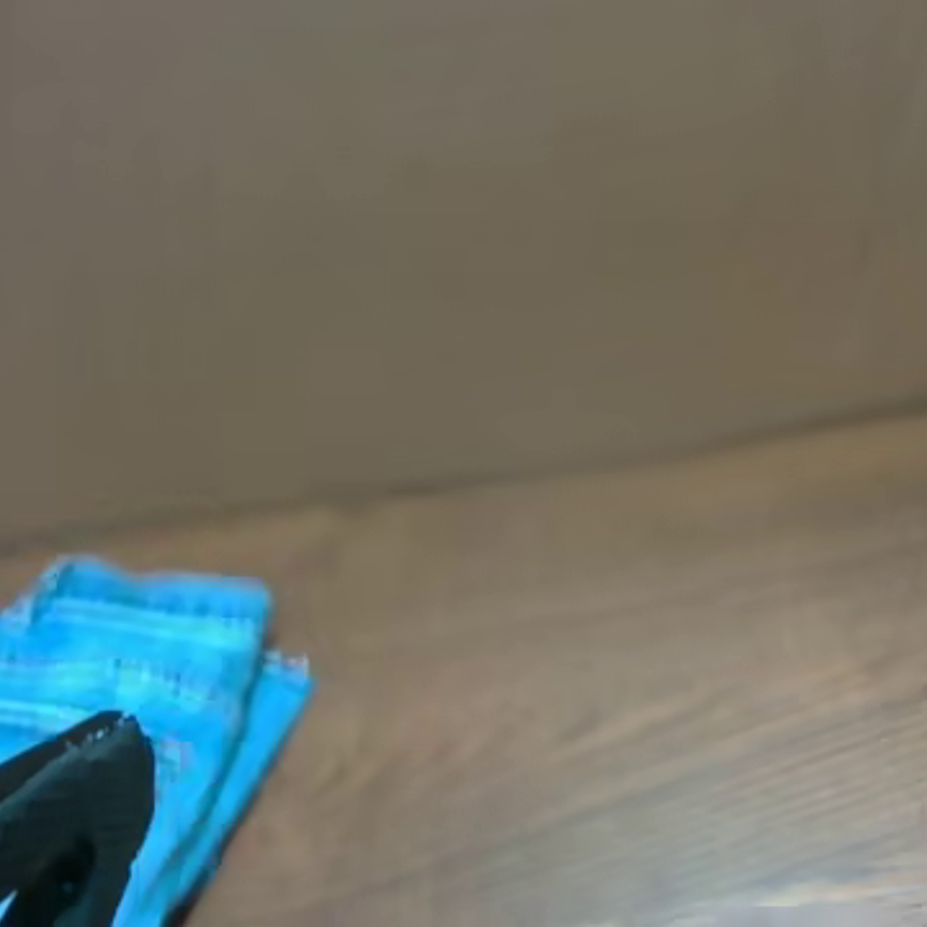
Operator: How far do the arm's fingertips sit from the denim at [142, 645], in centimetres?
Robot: Approximately 44.7 centimetres.
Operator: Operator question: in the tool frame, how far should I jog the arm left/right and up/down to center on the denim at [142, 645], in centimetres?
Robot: 23.3 centimetres left; 22.6 centimetres down.
